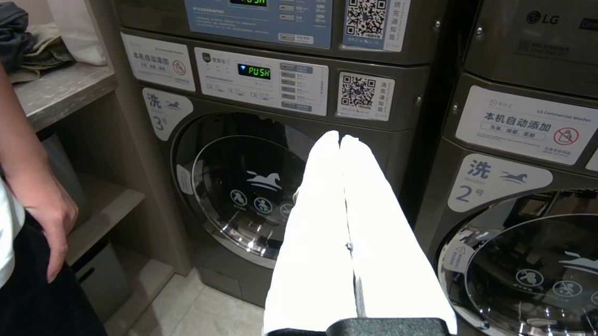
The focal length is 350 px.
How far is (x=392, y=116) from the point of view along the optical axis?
25.61 inches

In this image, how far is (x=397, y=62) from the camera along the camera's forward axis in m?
0.583

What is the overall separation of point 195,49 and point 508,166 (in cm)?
63.8

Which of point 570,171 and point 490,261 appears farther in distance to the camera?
point 490,261

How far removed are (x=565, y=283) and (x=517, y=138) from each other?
402mm

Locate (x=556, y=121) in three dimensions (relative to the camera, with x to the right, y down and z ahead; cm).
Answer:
(40.7, -7.4, 53.1)

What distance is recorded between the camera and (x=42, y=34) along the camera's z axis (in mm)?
858

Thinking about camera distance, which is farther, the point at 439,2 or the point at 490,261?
the point at 490,261

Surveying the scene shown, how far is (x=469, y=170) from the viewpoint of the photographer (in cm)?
64.7

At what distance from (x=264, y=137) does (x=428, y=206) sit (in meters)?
0.399

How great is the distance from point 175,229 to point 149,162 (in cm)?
31.3

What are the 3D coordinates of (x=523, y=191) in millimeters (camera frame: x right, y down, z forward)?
(416, 44, 626)

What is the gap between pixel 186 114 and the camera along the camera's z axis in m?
0.829

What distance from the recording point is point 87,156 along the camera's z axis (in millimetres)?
1142

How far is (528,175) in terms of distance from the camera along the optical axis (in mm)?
604

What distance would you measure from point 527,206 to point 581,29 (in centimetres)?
33.0

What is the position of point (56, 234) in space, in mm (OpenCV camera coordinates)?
(-356, 99, 513)

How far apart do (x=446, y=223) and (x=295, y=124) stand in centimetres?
39.2

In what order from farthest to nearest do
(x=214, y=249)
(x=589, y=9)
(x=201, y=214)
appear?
(x=214, y=249) → (x=201, y=214) → (x=589, y=9)

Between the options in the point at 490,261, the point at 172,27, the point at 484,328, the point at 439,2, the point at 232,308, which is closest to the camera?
the point at 439,2

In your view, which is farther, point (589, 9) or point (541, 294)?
point (541, 294)

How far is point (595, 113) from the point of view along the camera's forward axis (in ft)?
1.655

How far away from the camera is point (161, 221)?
121.0cm
